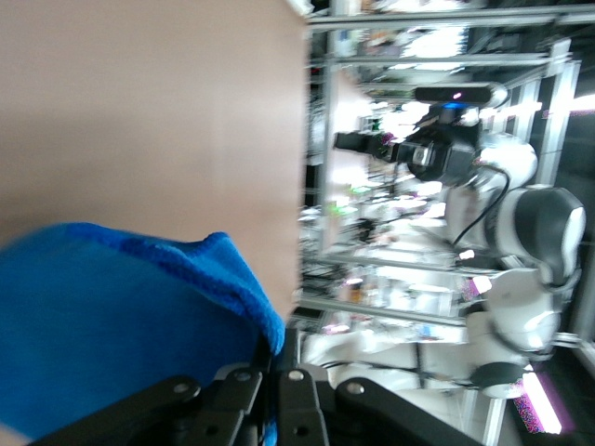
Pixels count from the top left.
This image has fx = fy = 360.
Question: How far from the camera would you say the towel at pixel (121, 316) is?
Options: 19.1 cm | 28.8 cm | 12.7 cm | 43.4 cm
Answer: 19.1 cm

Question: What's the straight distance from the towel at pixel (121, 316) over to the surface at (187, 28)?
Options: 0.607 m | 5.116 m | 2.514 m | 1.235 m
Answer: 0.607 m

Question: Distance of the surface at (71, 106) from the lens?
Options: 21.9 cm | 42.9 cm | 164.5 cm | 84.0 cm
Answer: 42.9 cm

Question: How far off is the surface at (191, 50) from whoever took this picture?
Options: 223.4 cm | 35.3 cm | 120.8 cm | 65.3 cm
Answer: 65.3 cm

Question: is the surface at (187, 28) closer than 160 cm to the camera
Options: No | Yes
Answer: Yes

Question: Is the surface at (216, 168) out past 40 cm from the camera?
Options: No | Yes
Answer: Yes

